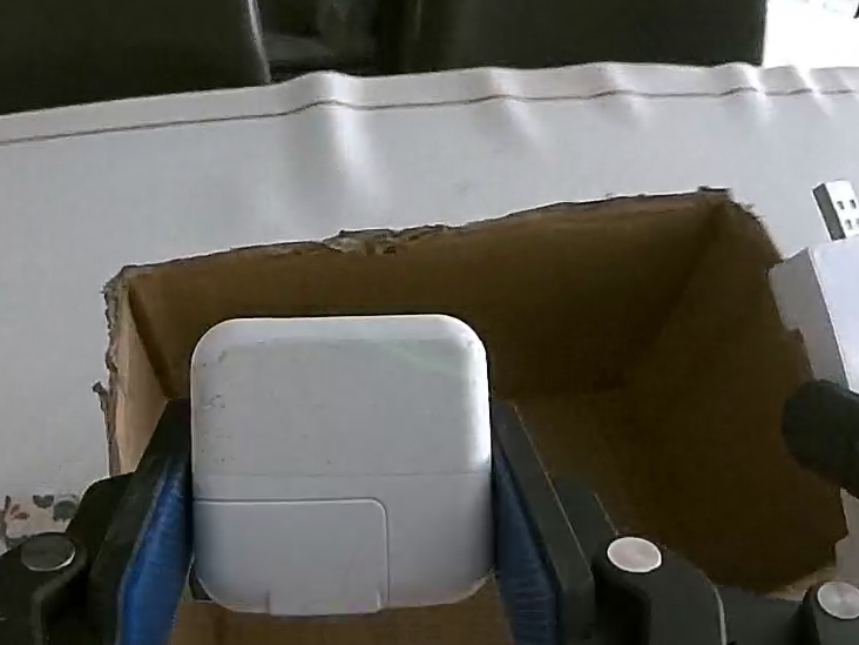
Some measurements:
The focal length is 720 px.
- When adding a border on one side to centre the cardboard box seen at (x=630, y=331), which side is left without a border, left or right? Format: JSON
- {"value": "left"}
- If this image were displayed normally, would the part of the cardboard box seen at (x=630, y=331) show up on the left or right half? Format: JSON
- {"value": "right"}
